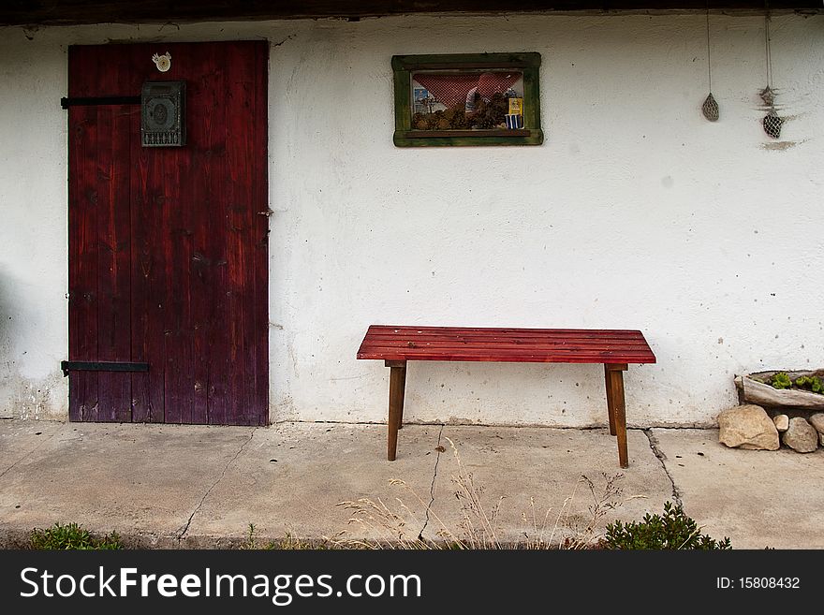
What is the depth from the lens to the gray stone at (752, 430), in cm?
428.1
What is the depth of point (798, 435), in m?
4.230
